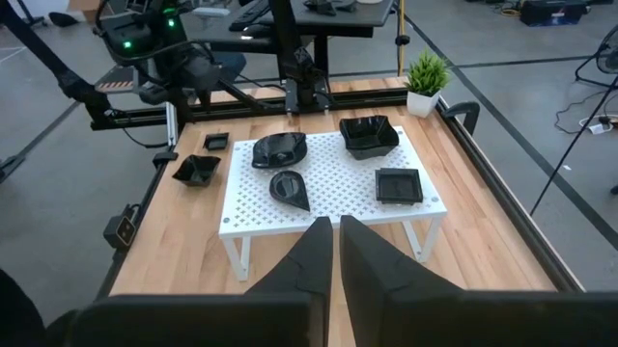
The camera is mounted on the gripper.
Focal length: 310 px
| pixel <22, 192> minus pixel <250, 46> depth | 0.73m |
| viewer distance to pixel <394, 60> | 3.19m |
| pixel <30, 106>/pixel <175, 117> closer to camera | Pixel <175, 117> |
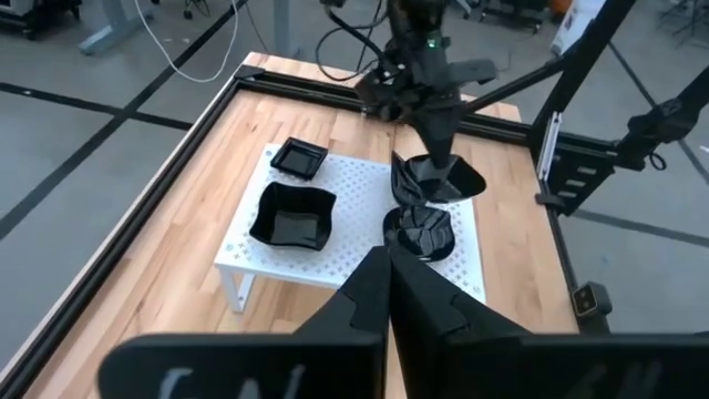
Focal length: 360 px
| pixel <544, 90> minus pixel <657, 234> depth | 0.77m |
| viewer distance to pixel <297, 50> | 2.74m |
| pixel <116, 114>/pixel <368, 116> closer to camera | Pixel <368, 116> |
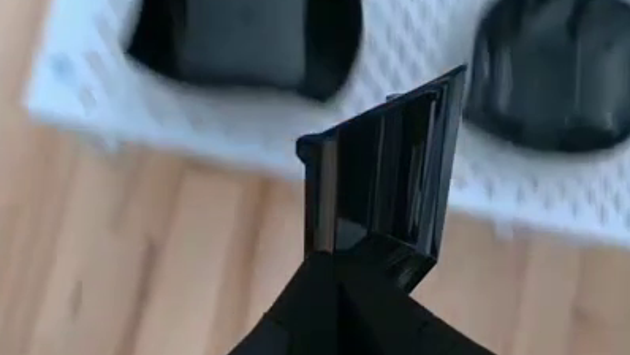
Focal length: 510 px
| pixel <464, 173> minus pixel <322, 76> depth | 0.05m |
| viewer distance to pixel <292, 227> | 0.37m |
| pixel <38, 314>/pixel <160, 61> closer to camera | Pixel <160, 61> |
